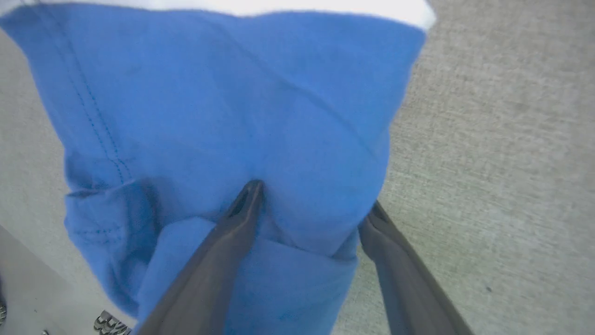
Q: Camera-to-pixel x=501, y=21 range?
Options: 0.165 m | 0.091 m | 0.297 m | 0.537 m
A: 0.091 m
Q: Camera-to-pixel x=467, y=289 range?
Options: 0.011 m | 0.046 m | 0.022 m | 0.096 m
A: 0.096 m
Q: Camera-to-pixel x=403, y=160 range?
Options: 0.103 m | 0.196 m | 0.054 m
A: 0.103 m
